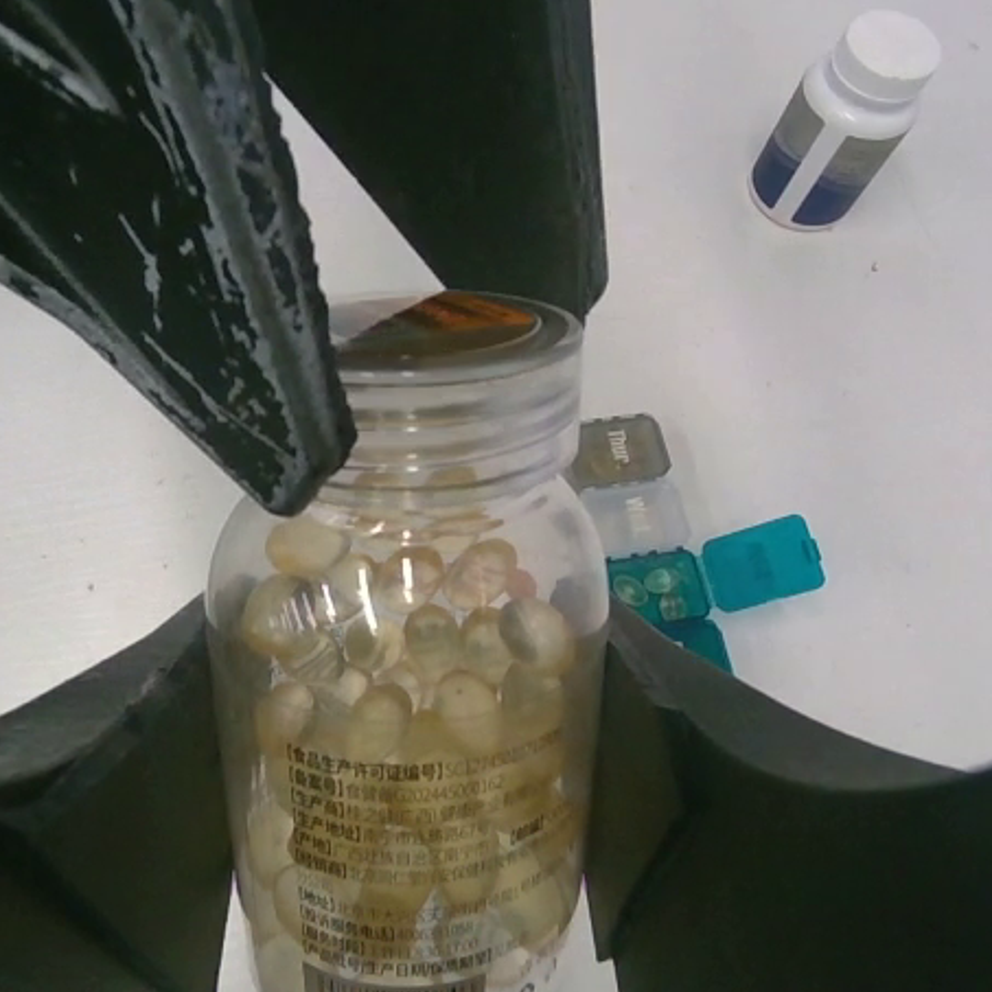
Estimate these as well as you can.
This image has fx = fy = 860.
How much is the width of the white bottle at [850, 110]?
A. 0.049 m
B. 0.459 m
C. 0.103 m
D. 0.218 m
A.

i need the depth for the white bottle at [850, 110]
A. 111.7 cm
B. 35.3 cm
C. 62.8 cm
B.

